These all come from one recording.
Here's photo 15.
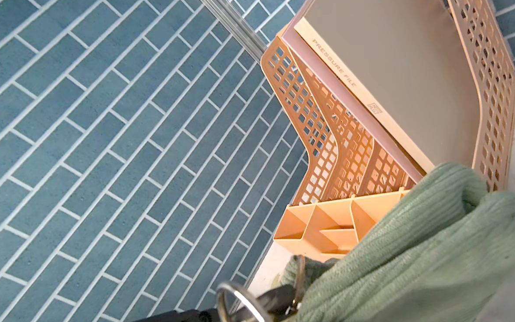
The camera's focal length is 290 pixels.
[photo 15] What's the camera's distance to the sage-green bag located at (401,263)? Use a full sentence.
The z-distance from the camera to the sage-green bag located at (401,263) is 96 mm.
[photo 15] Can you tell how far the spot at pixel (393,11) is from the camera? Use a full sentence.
The distance between the lens and the spot at pixel (393,11) is 313 mm.
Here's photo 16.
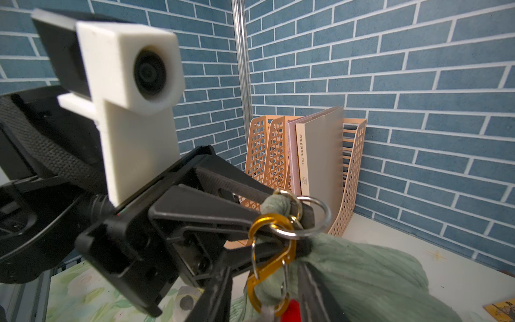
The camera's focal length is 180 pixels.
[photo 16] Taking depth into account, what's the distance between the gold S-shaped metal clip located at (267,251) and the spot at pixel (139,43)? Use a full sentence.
The vector from the gold S-shaped metal clip located at (267,251) to the spot at pixel (139,43) has a length of 106 mm.
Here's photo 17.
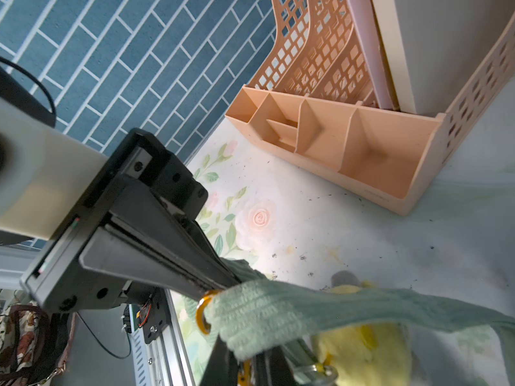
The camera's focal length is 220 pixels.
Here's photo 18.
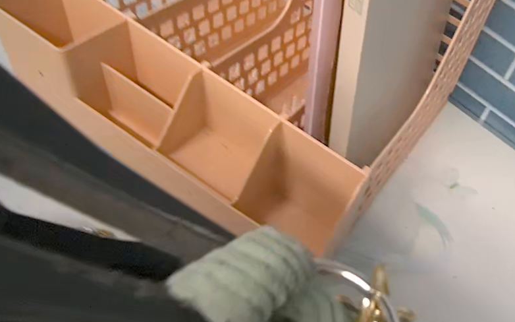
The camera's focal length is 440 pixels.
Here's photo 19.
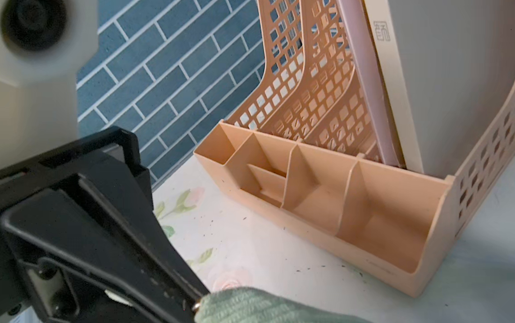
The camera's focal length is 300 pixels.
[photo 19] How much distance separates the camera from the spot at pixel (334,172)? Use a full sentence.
The estimated depth of the spot at pixel (334,172) from the camera is 351 mm.
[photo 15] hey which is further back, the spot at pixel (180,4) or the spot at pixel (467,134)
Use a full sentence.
From the camera's viewpoint, the farther of the spot at pixel (180,4) and the spot at pixel (467,134) is the spot at pixel (180,4).
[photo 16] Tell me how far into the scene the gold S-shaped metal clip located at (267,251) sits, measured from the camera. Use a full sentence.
The image puts the gold S-shaped metal clip located at (267,251) at a depth of 98 mm.
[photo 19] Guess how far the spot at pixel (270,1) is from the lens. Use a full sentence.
The camera is separated from the spot at pixel (270,1) by 505 mm.
